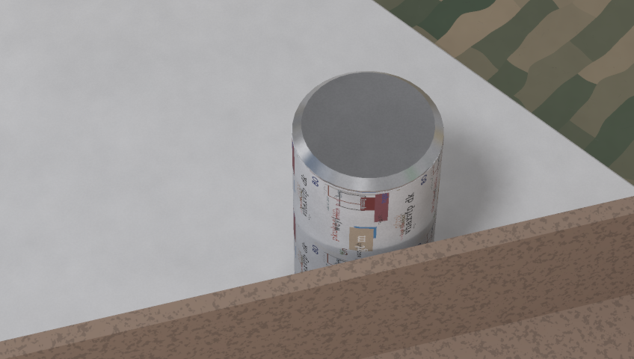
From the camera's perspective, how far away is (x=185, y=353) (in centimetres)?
78.7

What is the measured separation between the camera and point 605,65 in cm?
187.1

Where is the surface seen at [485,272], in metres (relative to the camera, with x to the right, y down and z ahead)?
(0.076, 0.042, 0.801)

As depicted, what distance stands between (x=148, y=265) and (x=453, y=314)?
15.4 cm

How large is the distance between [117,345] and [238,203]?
145 mm

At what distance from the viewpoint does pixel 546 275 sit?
2.685 feet

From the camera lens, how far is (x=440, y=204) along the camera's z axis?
88.9 cm

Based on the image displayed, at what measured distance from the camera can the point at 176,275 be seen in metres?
0.865

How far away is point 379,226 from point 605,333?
14.1 cm

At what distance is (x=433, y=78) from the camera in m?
0.938

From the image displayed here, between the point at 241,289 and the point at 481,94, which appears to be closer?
the point at 241,289

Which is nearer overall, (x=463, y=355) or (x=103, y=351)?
(x=103, y=351)

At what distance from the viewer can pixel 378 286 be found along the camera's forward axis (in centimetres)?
78.6

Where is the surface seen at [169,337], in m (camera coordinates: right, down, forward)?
(-0.064, 0.069, 0.773)

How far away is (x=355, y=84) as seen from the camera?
77.8cm

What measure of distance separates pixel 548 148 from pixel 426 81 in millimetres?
75

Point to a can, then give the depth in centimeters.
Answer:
(364, 169), 75.1 centimeters

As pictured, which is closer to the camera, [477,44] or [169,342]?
[169,342]
